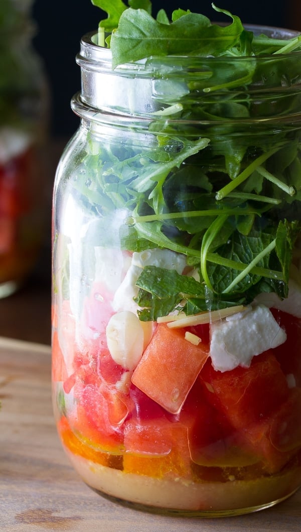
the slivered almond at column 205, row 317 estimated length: 0.8 in.
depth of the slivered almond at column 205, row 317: 11.3 in.
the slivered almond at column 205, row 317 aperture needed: 0.1 in.
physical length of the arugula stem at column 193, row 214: 1.3 in.
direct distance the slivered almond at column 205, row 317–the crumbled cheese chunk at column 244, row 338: 0.5 in.
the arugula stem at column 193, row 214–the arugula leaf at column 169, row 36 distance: 1.9 in.
